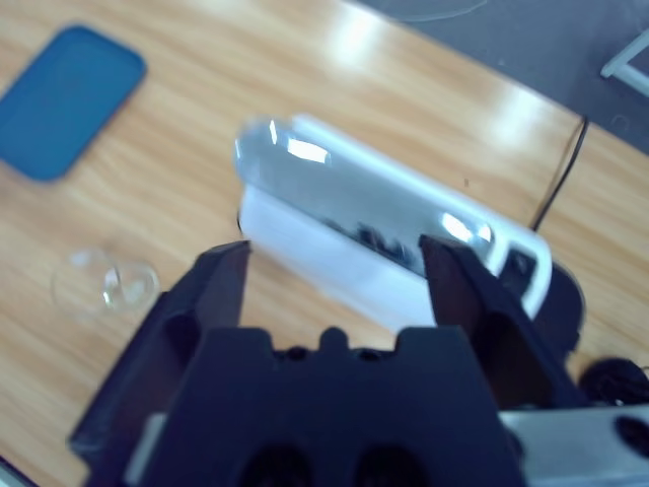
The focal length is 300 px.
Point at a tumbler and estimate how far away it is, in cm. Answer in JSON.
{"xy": [106, 285], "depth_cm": 38.6}
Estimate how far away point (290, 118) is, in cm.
43.5
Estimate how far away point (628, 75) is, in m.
1.313
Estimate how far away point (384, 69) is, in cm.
45.5
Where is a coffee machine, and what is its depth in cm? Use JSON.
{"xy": [375, 245], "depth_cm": 18.2}
